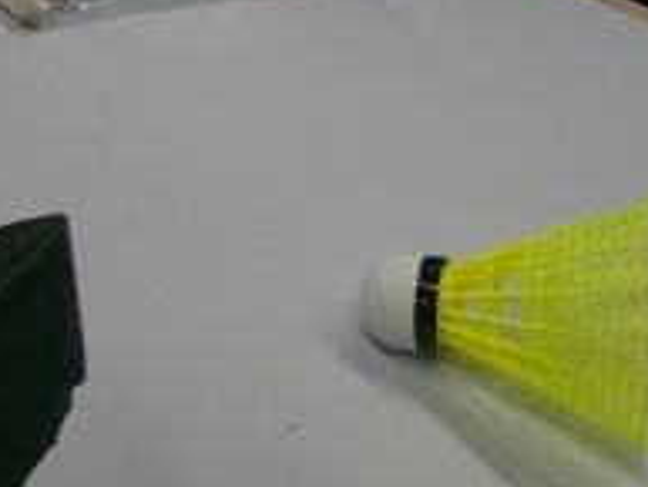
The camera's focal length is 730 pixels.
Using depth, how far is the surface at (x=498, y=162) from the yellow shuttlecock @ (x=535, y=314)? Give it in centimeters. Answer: 13.5 cm
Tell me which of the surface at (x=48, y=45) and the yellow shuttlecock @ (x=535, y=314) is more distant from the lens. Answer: the surface at (x=48, y=45)
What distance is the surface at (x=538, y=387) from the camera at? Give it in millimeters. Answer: 181 mm
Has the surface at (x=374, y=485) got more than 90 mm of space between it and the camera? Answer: yep
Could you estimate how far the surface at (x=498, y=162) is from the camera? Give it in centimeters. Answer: 29.7 cm
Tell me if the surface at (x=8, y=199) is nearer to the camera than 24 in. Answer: yep
